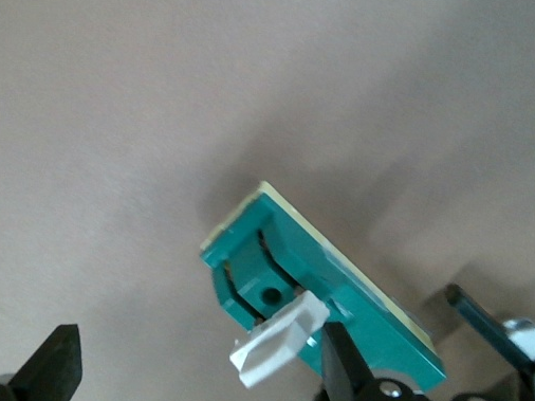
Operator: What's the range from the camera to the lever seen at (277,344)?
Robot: 14.5 centimeters
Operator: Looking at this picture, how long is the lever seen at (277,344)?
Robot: 4.0 centimeters
